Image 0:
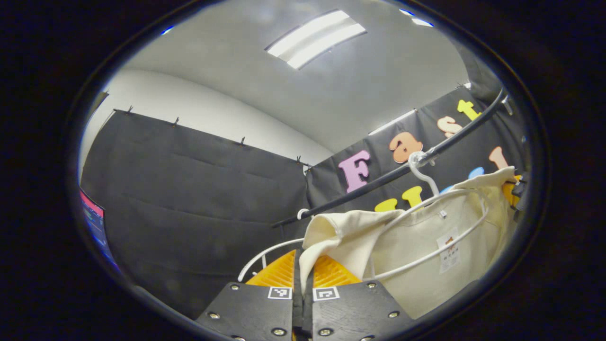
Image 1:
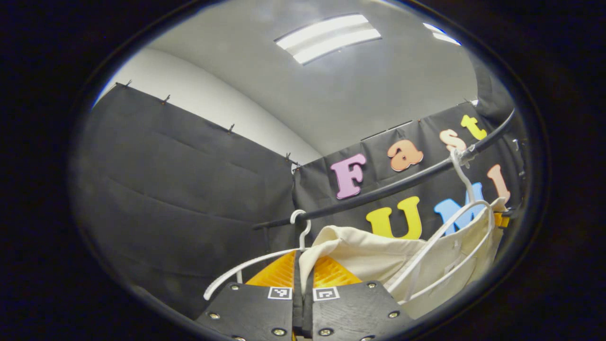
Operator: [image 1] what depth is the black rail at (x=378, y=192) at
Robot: 0.22 metres
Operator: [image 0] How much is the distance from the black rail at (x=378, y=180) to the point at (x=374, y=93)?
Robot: 2.34 metres
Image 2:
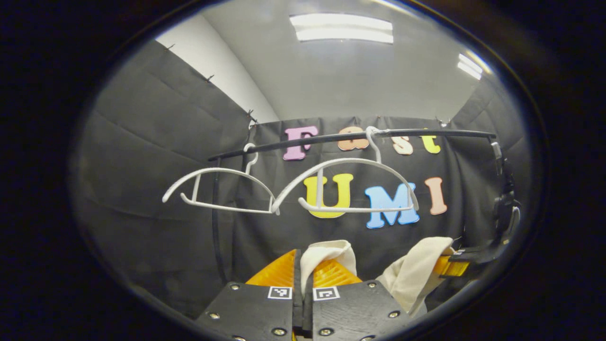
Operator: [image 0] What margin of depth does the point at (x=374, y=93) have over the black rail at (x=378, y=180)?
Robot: 1.59 metres
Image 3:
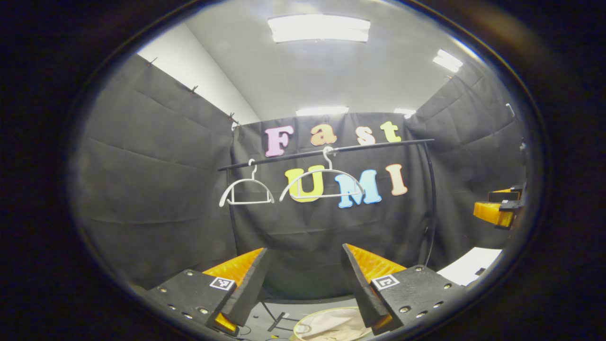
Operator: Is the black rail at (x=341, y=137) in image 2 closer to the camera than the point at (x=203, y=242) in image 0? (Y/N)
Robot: Y
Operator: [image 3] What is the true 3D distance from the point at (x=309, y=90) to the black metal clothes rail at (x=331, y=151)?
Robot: 2.45 metres
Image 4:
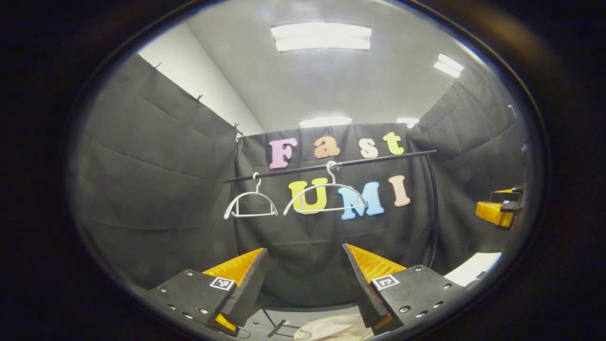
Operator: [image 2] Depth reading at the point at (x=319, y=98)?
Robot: 2.40 metres
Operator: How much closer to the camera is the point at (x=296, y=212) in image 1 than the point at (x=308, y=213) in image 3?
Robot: 0.78 metres
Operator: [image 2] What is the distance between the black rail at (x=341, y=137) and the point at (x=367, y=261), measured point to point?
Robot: 0.78 metres
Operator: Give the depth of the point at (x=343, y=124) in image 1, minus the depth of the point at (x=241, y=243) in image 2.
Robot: 1.63 metres
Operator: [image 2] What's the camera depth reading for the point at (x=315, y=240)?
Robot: 0.77 metres
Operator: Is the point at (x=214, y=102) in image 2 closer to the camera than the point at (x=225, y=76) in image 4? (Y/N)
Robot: Y
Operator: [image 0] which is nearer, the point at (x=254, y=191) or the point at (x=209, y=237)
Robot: the point at (x=209, y=237)
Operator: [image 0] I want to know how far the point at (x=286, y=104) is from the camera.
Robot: 2.19 metres
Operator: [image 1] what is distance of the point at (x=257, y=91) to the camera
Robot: 1.93 metres
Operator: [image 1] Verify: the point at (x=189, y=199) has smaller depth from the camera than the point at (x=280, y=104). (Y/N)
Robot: Y
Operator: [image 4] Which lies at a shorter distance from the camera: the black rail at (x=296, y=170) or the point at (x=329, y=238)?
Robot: the black rail at (x=296, y=170)
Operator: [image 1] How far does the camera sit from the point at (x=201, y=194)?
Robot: 0.67 metres
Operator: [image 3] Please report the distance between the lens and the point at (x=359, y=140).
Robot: 1.27 metres
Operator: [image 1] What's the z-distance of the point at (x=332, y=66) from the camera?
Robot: 1.53 metres
